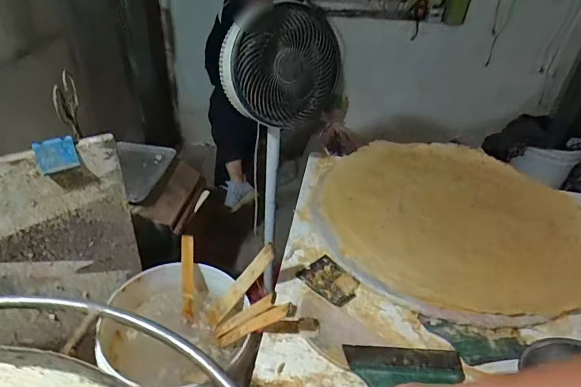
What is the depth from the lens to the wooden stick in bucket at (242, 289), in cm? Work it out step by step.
Opposite edges: (273, 248), (210, 323)
True size across the view ≈ 19.5 cm
Size in pixels = √((273 − 210)² + (323 − 248)²) = 98 px
Focal length ≈ 410 px
Depth = focal length × true size ÷ size in pixels = 410 × 19.5 ÷ 98 = 81.6 cm
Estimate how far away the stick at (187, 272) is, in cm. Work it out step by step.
Opposite edges: (187, 234), (189, 321)
True size across the view ≈ 18.1 cm
Size in pixels = √((189 − 187)² + (321 − 234)²) = 87 px
Depth = focal length × true size ÷ size in pixels = 410 × 18.1 ÷ 87 = 85.3 cm
